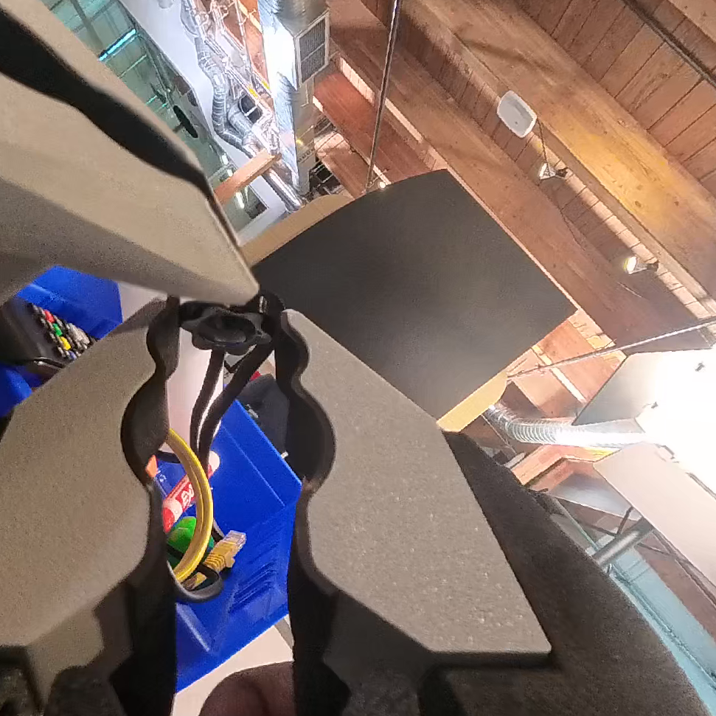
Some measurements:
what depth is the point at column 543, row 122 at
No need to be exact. 369 centimetres.
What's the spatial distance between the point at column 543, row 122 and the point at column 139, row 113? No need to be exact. 394 centimetres.
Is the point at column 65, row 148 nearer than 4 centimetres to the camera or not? No.
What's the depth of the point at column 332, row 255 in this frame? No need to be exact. 76 centimetres.
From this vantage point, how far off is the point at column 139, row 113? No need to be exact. 11 centimetres.
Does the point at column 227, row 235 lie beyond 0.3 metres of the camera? No.
